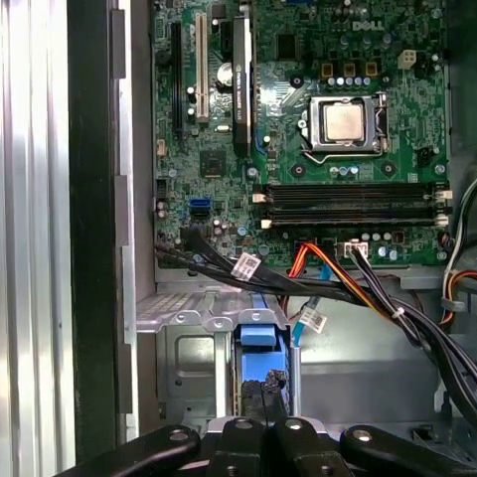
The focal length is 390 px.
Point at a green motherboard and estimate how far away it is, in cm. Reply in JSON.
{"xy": [300, 109], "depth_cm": 32.8}
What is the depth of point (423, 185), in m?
0.320
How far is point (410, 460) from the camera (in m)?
0.100
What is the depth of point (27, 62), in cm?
34.6
